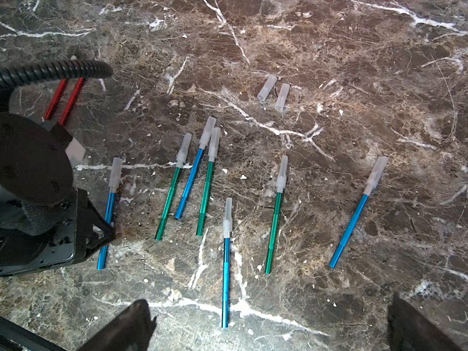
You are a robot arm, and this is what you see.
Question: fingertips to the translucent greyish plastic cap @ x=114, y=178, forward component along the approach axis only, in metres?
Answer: The translucent greyish plastic cap @ x=114, y=178 lies ahead of the gripper tips, along the gripper axis, by 0.239 metres.

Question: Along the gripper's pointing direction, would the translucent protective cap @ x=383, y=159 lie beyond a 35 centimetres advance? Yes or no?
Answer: No

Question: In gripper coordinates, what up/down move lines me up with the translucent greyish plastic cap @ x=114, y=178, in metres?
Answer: The TCP, moving up or down in gripper coordinates to center on the translucent greyish plastic cap @ x=114, y=178, needs to go 0.067 metres down.

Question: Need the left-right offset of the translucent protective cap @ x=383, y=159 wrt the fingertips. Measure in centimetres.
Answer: Lining my fingers up with the translucent protective cap @ x=383, y=159 takes a sideways move of 14.8 centimetres right.

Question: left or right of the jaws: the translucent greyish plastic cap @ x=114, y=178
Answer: To grasp the translucent greyish plastic cap @ x=114, y=178, the jaws have to slide left.

